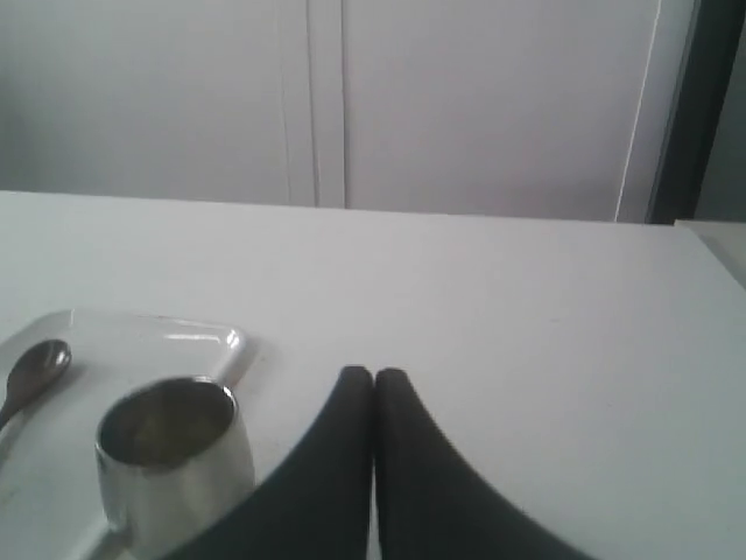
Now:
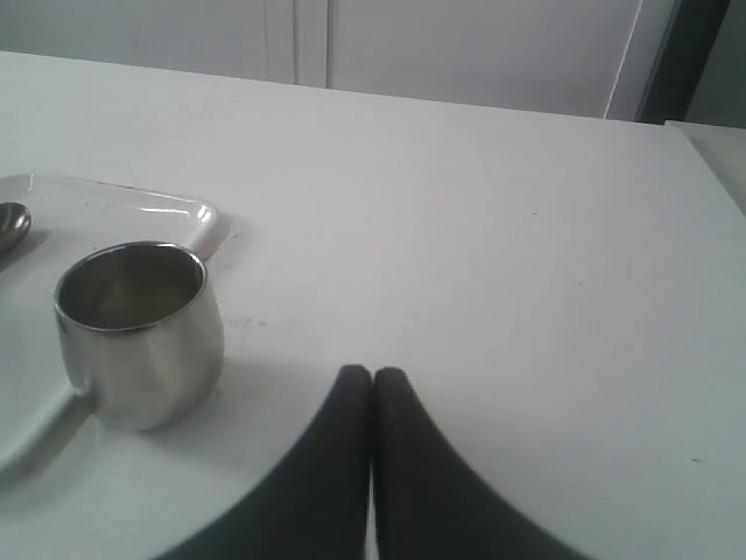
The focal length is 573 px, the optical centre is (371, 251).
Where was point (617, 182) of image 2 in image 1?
[631, 285]
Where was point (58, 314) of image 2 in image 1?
[99, 453]
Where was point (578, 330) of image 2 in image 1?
[607, 442]
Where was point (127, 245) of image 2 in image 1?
[163, 382]
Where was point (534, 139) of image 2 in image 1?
[546, 246]
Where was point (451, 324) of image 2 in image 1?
[478, 442]
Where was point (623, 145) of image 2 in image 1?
[633, 247]
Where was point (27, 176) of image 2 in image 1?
[68, 312]
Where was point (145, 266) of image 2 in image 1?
[178, 399]
